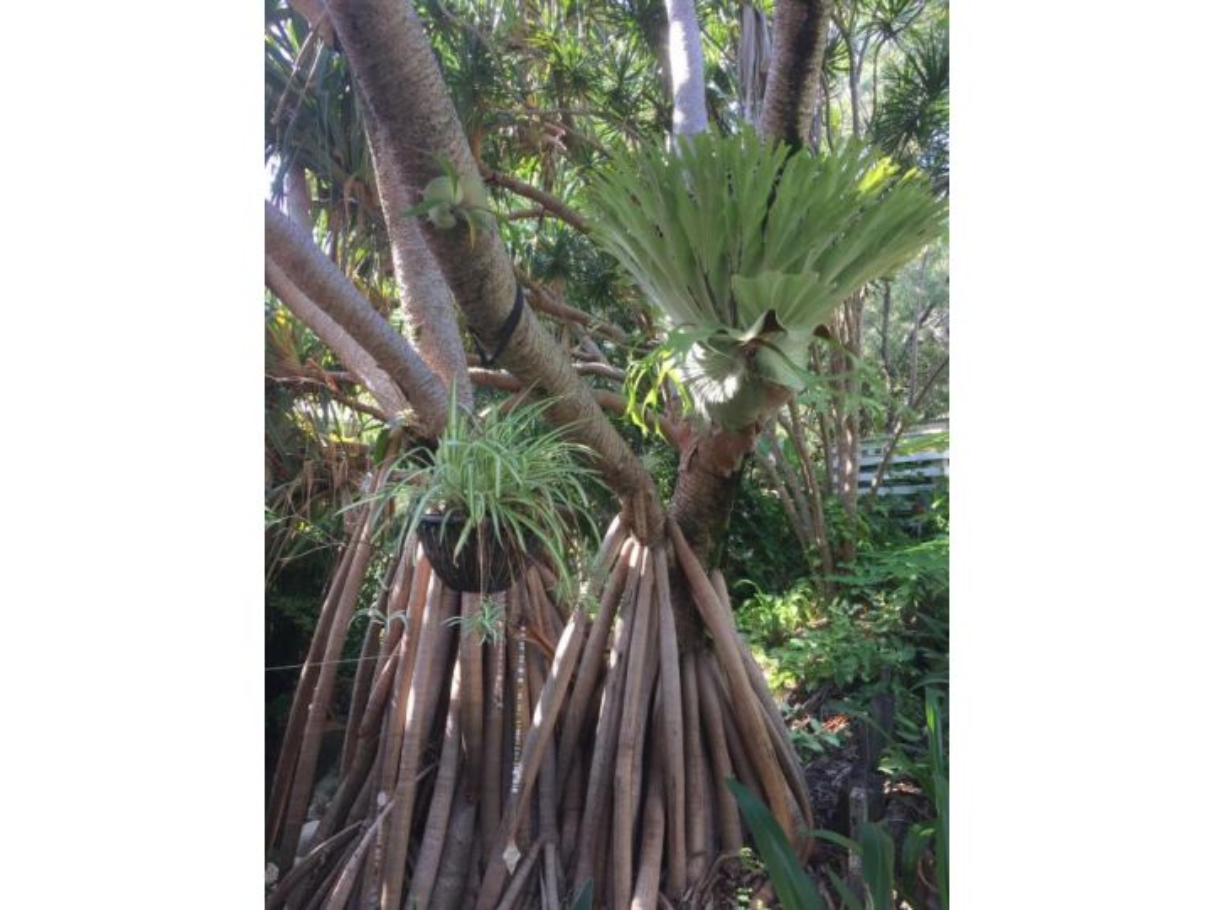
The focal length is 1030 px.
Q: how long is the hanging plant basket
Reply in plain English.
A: The maximum extent of the hanging plant basket is roughly 0.30 m.
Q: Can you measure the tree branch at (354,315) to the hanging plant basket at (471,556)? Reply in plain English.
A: Taking depth into account, the tree branch at (354,315) and the hanging plant basket at (471,556) are 0.75 m apart.
